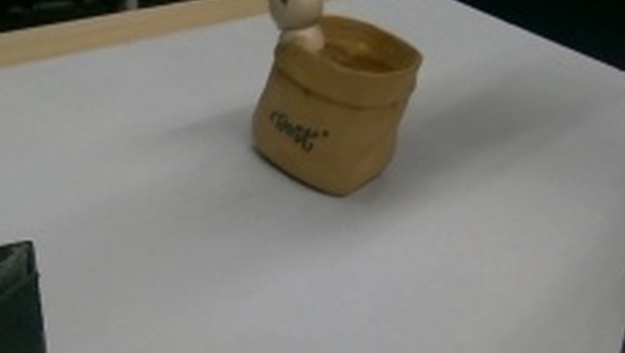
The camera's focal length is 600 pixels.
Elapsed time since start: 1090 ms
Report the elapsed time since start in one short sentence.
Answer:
The elapsed time since start is 1090 ms.
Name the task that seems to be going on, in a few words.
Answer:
Possibly handling a small tan container
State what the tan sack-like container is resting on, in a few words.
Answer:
On a white surface
What's the distance from my viewpoint to the pot located at (330,105), in cm? Number only.
Answer:
31.1
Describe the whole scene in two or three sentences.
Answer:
A small tan, sack-like container with dark lettering on its front sits on a white surface, with a pale rounded object at its rim. A light wood-coloured strip runs along the upper left, and the background beyond the surface is dark. Part of a dark object shows at the lower left edge.
I'd like to know the distance between the pot located at (330,105) and the point at (587,15). [cm] Number only.
Answer:
100.3
